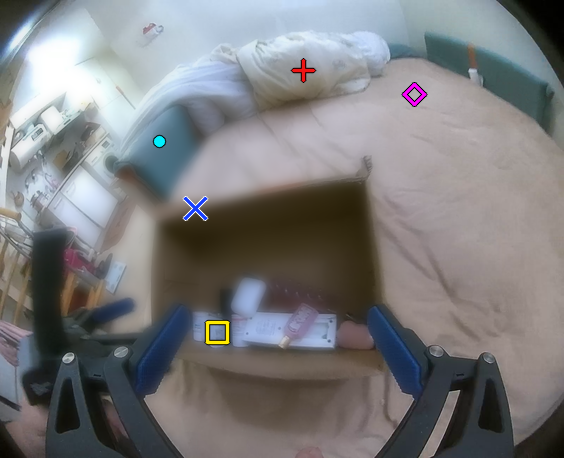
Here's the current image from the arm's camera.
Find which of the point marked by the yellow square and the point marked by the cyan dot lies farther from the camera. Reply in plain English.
The point marked by the cyan dot is the farther one.

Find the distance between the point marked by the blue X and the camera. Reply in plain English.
25 cm or so.

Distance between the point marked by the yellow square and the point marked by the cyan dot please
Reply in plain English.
They're about 62 cm apart.

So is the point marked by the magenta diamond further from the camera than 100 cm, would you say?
no

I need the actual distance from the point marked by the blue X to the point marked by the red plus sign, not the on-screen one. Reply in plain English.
Roughly 72 cm in a straight line.

